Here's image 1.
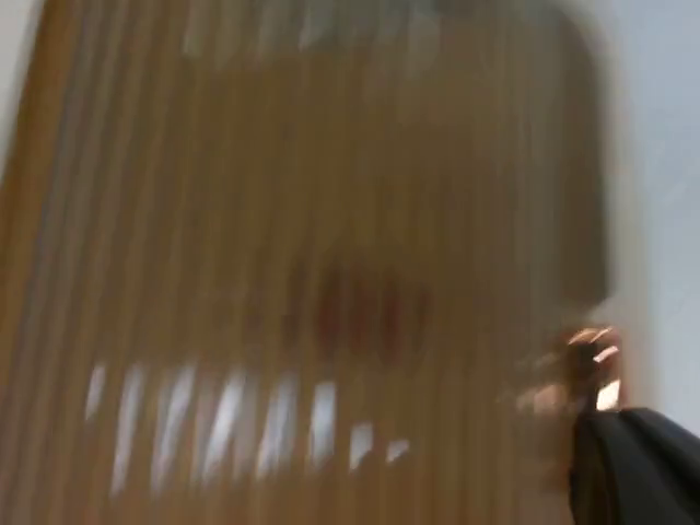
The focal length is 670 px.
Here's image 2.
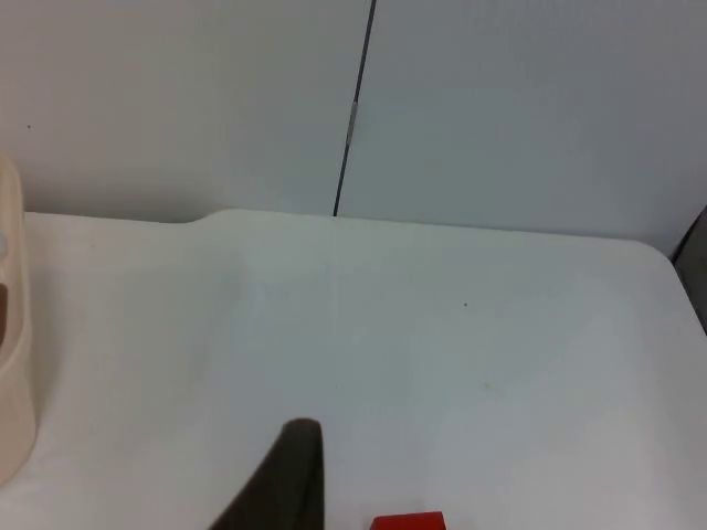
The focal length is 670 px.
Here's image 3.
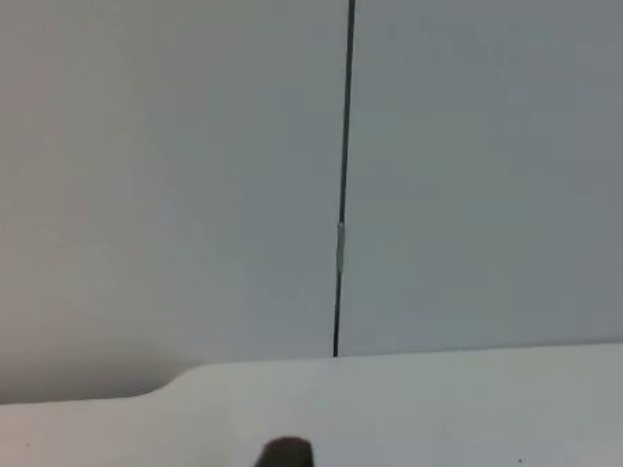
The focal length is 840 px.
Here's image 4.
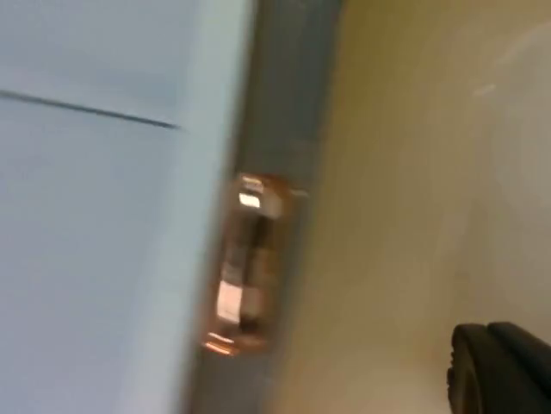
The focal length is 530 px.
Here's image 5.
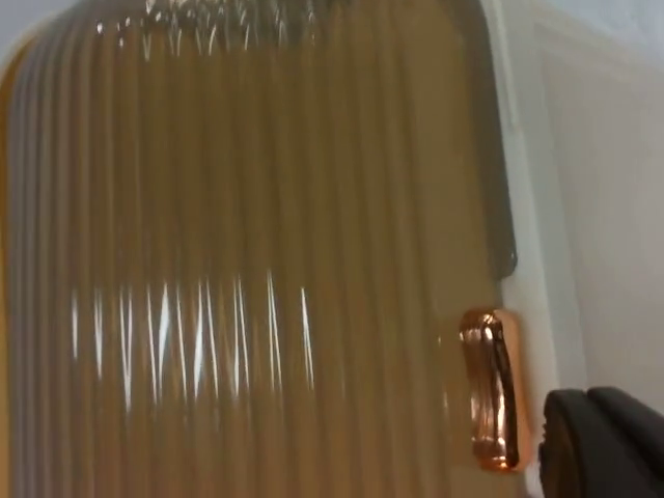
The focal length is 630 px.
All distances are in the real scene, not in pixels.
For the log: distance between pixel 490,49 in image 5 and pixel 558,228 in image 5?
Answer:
About 6.5cm.
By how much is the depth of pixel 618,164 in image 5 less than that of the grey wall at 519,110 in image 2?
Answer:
38.6cm.
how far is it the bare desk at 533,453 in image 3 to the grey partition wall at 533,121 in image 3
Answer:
About 25.9cm.
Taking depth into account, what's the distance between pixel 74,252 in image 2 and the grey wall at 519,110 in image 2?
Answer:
About 44.7cm.
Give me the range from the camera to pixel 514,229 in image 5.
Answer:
About 19.2cm.
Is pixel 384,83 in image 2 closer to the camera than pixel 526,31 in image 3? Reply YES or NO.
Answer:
NO.
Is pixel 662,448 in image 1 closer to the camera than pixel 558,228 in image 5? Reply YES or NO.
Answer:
YES.
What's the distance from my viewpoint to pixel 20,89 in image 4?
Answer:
About 33.2cm.
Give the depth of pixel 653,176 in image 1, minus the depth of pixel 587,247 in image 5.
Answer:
9.2cm.
